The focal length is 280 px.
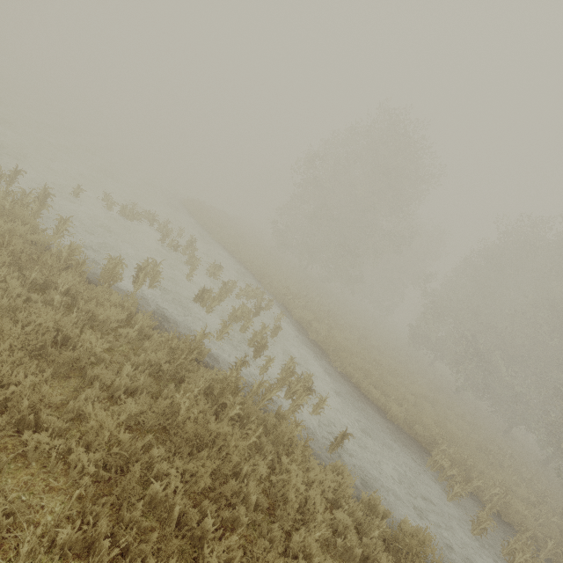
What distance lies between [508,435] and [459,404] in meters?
4.06

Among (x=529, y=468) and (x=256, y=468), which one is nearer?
(x=256, y=468)

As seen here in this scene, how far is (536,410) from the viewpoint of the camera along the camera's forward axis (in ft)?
65.5

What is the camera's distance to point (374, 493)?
5.93 m

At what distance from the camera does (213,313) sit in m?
9.98

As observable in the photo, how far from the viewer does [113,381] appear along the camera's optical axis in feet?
15.5

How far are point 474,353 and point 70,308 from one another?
23076 millimetres

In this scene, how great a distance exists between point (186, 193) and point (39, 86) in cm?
3171

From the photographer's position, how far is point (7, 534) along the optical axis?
2562 mm

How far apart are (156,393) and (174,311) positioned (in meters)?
3.48

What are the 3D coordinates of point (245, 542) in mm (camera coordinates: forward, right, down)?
(3457, -438, 3203)

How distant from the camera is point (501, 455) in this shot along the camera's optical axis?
565 inches

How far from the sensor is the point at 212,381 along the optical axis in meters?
5.84

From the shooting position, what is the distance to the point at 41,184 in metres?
10.8

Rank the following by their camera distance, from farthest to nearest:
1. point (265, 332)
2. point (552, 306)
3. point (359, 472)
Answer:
point (552, 306), point (265, 332), point (359, 472)

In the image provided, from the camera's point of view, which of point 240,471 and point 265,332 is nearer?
point 240,471

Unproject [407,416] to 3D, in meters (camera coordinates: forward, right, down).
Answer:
(11.81, 5.30, 5.67)

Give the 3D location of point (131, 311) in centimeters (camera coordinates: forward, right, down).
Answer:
(646, -344, 70)

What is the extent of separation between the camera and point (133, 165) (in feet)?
96.7

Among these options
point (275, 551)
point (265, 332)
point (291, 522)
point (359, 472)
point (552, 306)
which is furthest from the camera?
point (552, 306)

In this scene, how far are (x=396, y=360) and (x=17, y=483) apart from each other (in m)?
22.0
